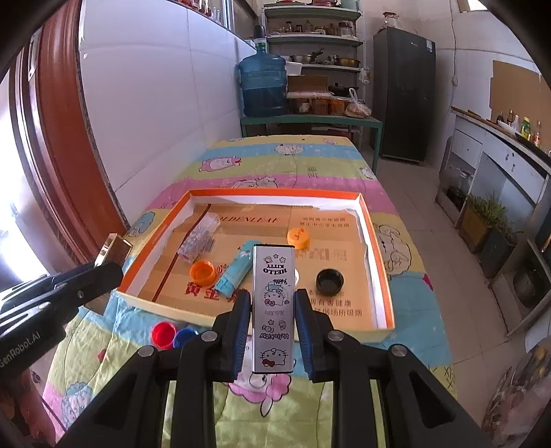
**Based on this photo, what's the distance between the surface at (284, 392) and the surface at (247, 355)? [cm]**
Approximately 5.0 cm.

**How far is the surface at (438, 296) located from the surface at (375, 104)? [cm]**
Roughly 198.0 cm.

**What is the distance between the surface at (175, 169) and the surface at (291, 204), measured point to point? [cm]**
Somewhere around 35.8 cm.

